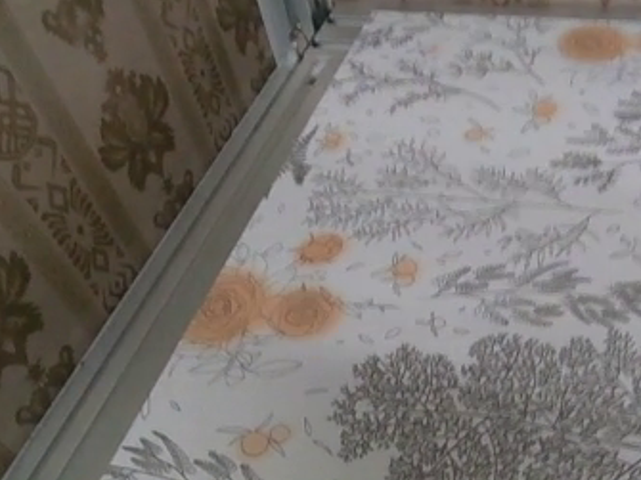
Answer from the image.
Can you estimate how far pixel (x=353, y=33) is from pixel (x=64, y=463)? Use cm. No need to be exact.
34 centimetres
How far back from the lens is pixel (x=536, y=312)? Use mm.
315 millimetres
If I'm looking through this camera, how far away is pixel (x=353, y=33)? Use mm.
523 millimetres
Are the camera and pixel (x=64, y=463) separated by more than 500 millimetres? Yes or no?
No
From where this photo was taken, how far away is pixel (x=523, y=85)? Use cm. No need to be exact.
42 centimetres
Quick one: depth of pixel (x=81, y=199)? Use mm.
411 millimetres
